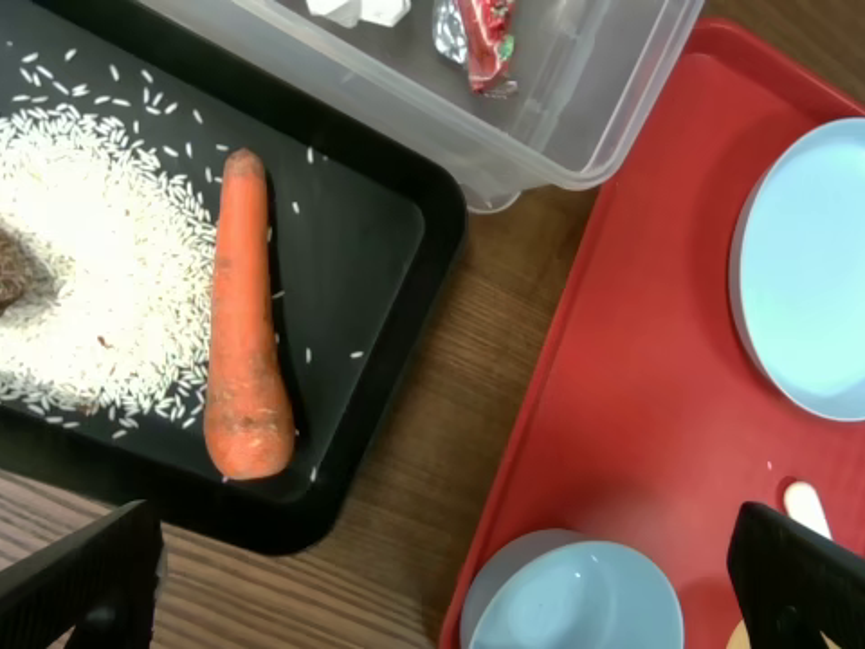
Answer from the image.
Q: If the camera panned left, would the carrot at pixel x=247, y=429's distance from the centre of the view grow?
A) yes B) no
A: B
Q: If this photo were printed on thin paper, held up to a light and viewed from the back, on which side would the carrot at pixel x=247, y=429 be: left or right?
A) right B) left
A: A
